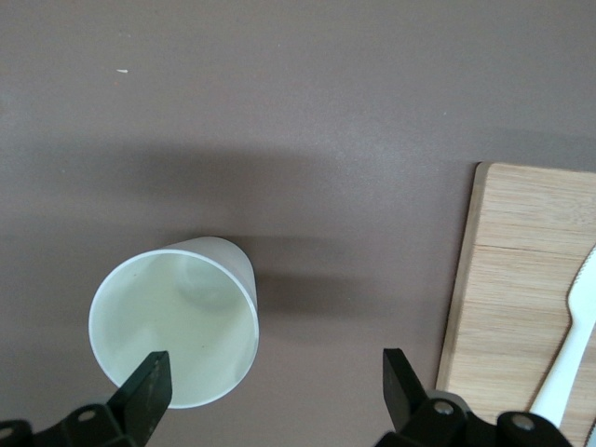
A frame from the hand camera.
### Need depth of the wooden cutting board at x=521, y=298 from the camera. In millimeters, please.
230 mm

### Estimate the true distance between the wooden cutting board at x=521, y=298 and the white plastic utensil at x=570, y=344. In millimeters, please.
45 mm

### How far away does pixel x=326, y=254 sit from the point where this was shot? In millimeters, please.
238 mm

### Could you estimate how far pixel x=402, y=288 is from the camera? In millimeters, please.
243 mm

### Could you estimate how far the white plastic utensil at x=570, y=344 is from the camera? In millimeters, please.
232 mm

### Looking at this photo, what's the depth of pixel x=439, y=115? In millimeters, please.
225 mm

